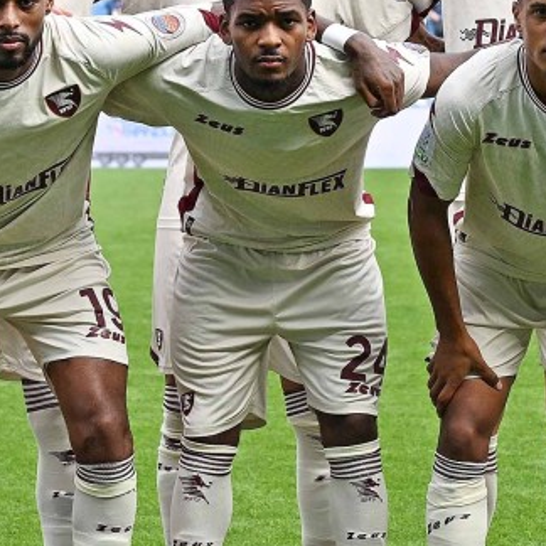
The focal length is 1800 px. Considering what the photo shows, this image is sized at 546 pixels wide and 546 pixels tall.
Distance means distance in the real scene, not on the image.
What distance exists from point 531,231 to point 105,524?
5.21ft

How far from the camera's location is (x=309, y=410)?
618cm

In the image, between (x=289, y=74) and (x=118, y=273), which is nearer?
(x=289, y=74)

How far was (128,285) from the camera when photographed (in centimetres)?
1399

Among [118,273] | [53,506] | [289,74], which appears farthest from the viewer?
[118,273]

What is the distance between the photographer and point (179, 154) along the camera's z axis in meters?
6.31

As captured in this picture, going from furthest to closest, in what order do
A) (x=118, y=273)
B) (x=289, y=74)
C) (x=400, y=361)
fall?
(x=118, y=273)
(x=400, y=361)
(x=289, y=74)

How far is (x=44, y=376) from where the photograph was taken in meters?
6.10

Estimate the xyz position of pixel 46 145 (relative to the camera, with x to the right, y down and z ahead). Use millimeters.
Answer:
(-690, -388, 5481)

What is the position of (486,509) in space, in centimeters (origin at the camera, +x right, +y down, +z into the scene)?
(66, 73, 562)

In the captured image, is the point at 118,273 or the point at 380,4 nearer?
the point at 380,4

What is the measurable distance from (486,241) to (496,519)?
2.43m

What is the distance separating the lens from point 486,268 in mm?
5776

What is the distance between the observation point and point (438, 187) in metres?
5.49

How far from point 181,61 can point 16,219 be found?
71 centimetres

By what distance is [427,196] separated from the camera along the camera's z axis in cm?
550

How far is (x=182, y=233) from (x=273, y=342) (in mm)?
514

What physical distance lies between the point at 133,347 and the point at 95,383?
6290 mm

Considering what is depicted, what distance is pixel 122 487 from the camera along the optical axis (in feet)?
18.2

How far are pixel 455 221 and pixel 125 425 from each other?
1.35 m

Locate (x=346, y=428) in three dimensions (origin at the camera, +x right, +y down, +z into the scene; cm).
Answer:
(23, 49, 565)

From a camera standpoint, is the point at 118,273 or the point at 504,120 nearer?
the point at 504,120

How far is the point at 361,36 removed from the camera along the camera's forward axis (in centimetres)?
550
